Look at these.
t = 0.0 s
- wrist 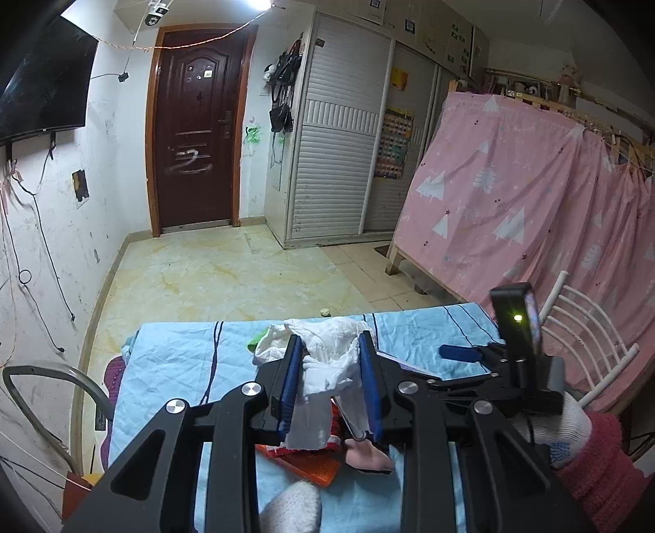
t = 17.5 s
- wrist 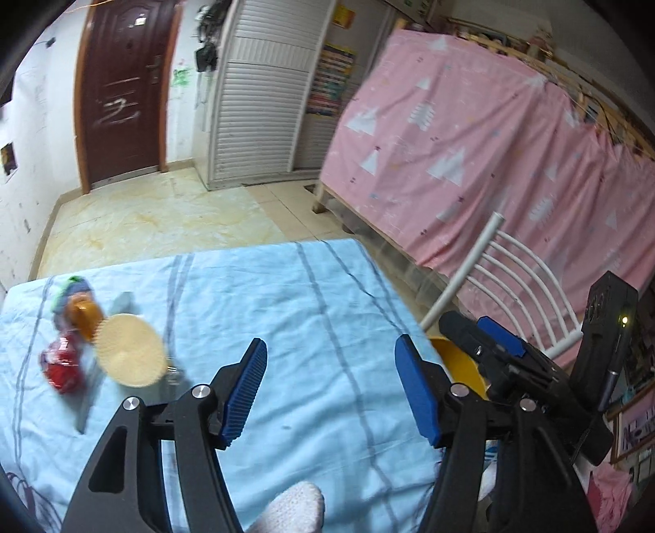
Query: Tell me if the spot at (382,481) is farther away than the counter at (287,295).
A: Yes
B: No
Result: B
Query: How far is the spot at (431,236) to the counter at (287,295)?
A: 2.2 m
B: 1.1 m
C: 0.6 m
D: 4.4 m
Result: B
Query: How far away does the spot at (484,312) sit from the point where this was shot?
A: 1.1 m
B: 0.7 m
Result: A
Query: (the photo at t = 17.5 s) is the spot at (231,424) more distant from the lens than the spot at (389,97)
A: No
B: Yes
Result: A
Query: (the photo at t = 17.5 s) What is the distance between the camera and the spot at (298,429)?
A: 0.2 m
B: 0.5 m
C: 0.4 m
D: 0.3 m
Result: A
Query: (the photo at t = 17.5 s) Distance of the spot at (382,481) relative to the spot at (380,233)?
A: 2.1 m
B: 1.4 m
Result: B
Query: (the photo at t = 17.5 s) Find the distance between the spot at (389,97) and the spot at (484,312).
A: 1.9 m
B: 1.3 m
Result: B
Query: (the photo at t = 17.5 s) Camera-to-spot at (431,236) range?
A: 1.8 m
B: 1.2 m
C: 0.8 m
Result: B
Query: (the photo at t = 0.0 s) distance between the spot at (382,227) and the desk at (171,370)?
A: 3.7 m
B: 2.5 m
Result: B
